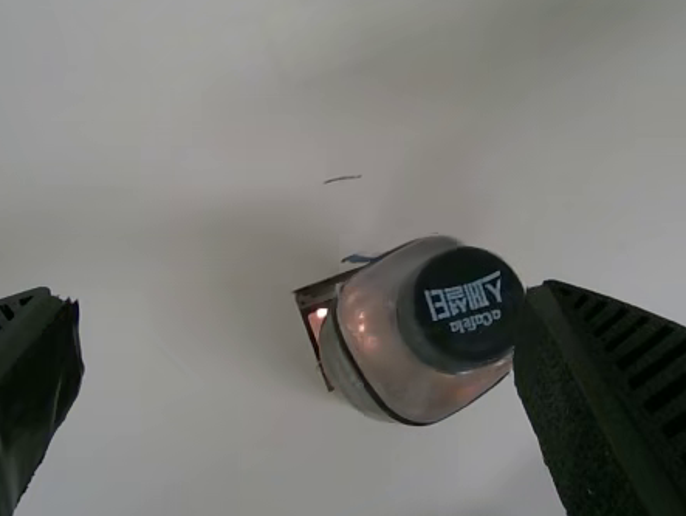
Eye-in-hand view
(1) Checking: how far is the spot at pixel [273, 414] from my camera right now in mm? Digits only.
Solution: 335
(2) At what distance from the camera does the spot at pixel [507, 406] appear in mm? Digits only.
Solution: 355
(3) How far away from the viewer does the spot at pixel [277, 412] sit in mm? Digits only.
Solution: 336
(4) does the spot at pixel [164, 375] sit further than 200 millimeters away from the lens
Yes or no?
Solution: Yes
